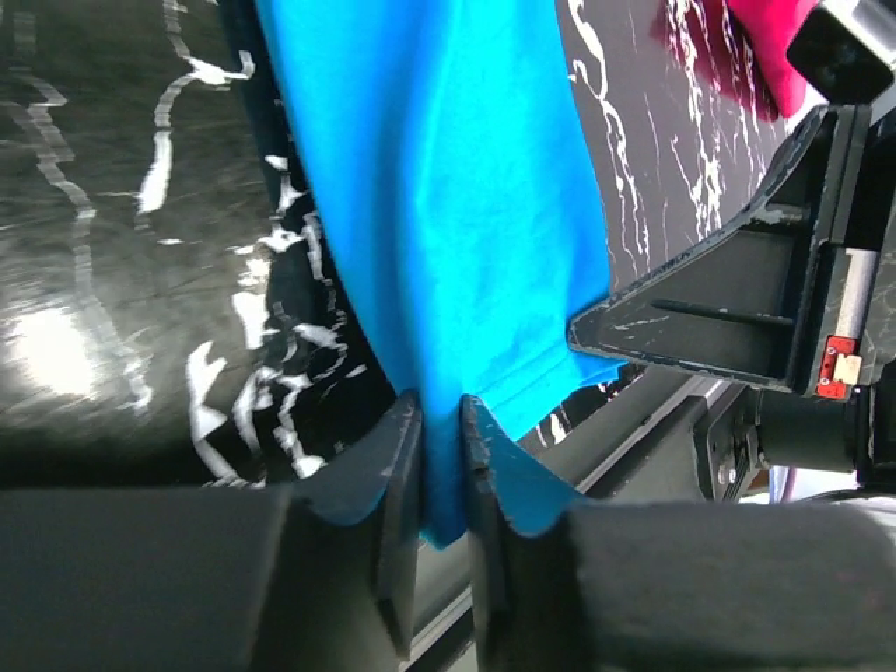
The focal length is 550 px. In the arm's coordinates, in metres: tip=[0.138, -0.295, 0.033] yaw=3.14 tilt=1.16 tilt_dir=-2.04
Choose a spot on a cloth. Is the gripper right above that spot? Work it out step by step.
Cloth: at (440, 139)
Where the gripper would land: (443, 411)
Offset right in the picture ≈ 0.011 m
Offset up in the picture ≈ 0.085 m
Picture right, in the arm's axes = (cos(yaw), sin(yaw)) = (cos(3.14), sin(3.14)) = (-1.000, 0.002)
Picture up, in the arm's axes = (-sin(yaw), cos(yaw)) = (-0.002, -1.000)
Move = offset right · picture right + offset up · picture up = 0.011 · (-1.000, 0.002) + 0.085 · (-0.002, -1.000) = (-0.011, -0.085) m
Target = tip + move = (0.138, -0.295) + (-0.011, -0.085) = (0.127, -0.380) m
Distance to move = √((-0.011)² + (-0.085)²) = 0.086 m
Lined up (within 0.02 m)? 0.086 ≥ 0.02, so no
